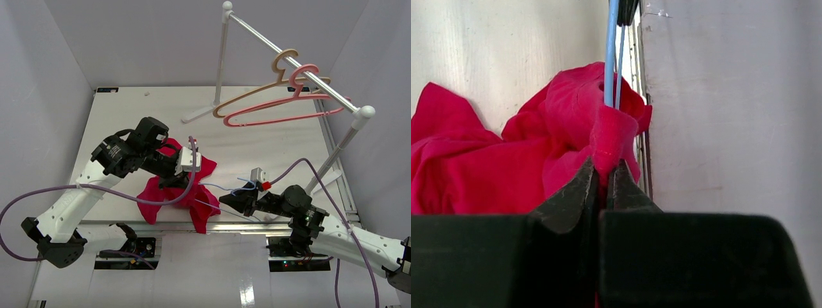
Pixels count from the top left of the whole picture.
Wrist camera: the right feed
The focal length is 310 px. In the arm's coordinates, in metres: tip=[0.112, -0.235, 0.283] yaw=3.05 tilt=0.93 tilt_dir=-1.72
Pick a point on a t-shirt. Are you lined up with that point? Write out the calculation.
T-shirt: pixel (477, 167)
Going straight down, the gripper lands at: (601, 151)
Offset right in the picture ≈ -0.140 m
Offset up in the picture ≈ -0.015 m
Picture right, in the arm's axes = (cos(yaw), sin(yaw)) = (cos(3.05), sin(3.05)) = (-0.996, 0.091)
Picture up, in the arm's axes = (-sin(yaw), cos(yaw)) = (-0.091, -0.996)
Move = offset right × picture right + offset up × picture up = -0.140 × (-0.996, 0.091) + (-0.015) × (-0.091, -0.996) = (0.141, 0.002) m
New position = tip + move = (0.112, -0.235) + (0.141, 0.002) = (0.253, -0.233) m
Distance to move = √(0.141² + 0.002²) = 0.141 m
Lined up (within 0.02 m)? 0.141 ≥ 0.02, so no
